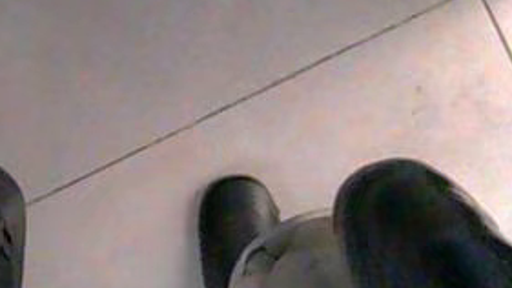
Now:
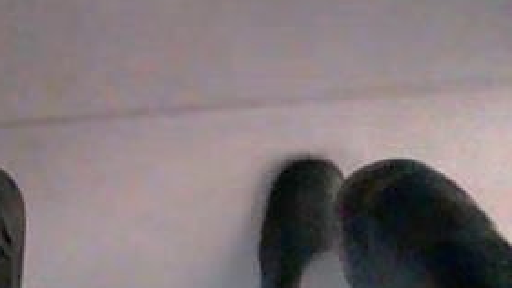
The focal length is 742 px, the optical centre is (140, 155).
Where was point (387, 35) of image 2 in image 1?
[237, 39]
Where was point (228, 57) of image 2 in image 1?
[97, 116]
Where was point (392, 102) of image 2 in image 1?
[267, 100]
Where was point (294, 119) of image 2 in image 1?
[181, 151]
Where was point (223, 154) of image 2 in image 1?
[128, 210]
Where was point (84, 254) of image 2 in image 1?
out of view
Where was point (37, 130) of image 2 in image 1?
out of view
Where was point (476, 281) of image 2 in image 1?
on the gripper
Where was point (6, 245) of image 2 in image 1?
on the gripper
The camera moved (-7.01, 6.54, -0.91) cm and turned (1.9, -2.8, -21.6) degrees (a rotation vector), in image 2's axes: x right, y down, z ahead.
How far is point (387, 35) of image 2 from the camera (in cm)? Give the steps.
Match in image 1: (237, 39)
Lens distortion: small
Corrected for the turn = (237, 39) rotated by (-1.9, 2.8, 21.6) degrees = (304, 113)
Parallax in x = 304 − 387 = -83 px
Pixels from centre = 304 − 140 = 164 px
Depth = (focal length × move right − pixels from centre × move ahead) / parallax = (742 × (-7.01) − 164 × (-0.91)) / (-83) = (-5201.42 − (-149.24)) / (-83) = -5052.18 / (-83) = 60.9 cm
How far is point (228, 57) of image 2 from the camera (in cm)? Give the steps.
Match in image 1: (97, 116)
Lens distortion: small
Corrected for the turn = (97, 116) rotated by (-1.9, 2.8, 21.6) degrees = (145, 134)
Parallax in x = 145 − 228 = -83 px
Pixels from centre = 145 − 140 = 5 px
Depth = (focal length × move right − pixels from centre × move ahead) / parallax = (742 × (-7.01) − 5 × (-0.91)) / (-83) = (-5201.42 − (-4.55)) / (-83) = -5196.87 / (-83) = 62.6 cm
